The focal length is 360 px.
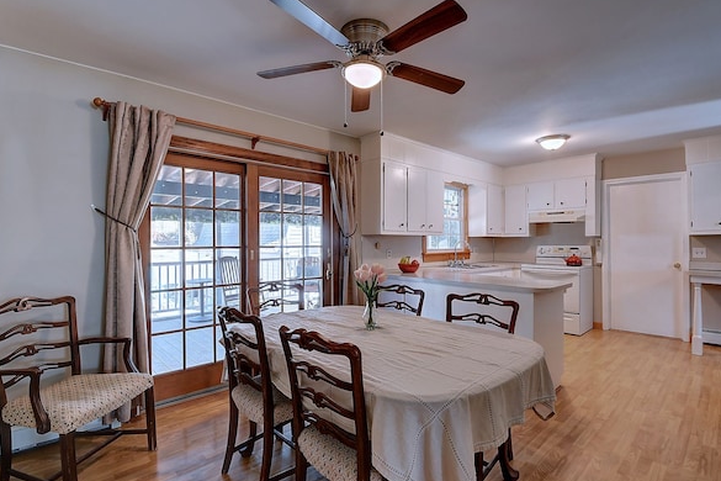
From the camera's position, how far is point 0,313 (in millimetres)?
2220

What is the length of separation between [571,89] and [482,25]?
1.28 metres

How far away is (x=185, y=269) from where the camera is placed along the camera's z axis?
3.09m

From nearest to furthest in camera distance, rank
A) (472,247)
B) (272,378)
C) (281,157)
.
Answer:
(272,378)
(281,157)
(472,247)

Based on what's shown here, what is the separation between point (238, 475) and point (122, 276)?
5.08 ft

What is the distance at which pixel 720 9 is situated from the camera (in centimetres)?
179

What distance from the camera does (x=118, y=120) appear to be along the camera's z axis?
2.61m

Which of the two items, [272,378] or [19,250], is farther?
[19,250]

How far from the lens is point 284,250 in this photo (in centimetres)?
368

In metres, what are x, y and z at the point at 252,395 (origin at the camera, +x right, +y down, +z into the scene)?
(-0.60, 0.86, 2.03)

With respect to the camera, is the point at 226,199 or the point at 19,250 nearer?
the point at 19,250

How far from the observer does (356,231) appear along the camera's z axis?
4121 millimetres

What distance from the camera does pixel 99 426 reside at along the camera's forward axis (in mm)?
2583

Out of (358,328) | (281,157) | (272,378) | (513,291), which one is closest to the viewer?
(272,378)

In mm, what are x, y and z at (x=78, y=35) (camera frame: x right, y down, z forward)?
(-1660, -1211, 2183)

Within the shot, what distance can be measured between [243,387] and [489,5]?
8.14 ft

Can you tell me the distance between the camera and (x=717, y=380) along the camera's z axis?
319 cm

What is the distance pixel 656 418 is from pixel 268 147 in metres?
3.88

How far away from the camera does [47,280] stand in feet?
8.08

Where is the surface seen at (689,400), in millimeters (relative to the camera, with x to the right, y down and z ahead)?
(2658, 1287, 2804)

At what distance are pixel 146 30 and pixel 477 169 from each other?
170 inches

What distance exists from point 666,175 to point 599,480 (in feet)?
14.2

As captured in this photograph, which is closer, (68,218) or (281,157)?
(68,218)
